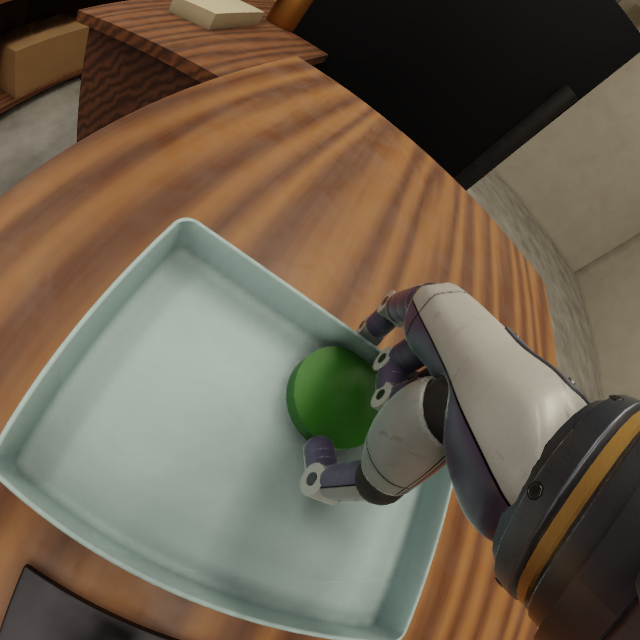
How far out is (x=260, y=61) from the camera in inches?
27.89

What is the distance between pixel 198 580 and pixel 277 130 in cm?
43.7

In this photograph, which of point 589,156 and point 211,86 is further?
point 589,156

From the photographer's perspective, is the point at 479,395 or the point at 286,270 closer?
the point at 479,395

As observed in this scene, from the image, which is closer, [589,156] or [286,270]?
[286,270]

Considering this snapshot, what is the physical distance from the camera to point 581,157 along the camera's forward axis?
136.49 inches

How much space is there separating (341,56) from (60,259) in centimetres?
130.5

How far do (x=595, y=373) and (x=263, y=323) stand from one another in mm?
5074

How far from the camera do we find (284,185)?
1.070 feet

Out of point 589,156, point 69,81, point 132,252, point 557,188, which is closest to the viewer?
point 132,252

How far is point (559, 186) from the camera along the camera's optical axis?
3.97 m

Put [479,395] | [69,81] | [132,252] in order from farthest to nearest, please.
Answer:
[69,81] > [132,252] > [479,395]

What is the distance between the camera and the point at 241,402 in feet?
0.56

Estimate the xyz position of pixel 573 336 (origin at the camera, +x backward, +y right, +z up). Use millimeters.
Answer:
(-3270, 3125, -203)

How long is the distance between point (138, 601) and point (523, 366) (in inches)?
8.81

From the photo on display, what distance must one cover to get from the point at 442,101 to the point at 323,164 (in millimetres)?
1012

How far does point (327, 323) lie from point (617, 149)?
5849 mm

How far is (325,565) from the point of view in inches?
5.90

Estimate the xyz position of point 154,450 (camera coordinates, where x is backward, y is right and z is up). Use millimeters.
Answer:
(-137, -79, -63)

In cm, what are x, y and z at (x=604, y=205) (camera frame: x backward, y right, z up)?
(-377.0, 461.3, 185.7)

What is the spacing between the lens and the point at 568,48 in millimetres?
646

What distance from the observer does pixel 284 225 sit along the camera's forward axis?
0.30 m

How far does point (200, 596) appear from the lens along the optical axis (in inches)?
3.84
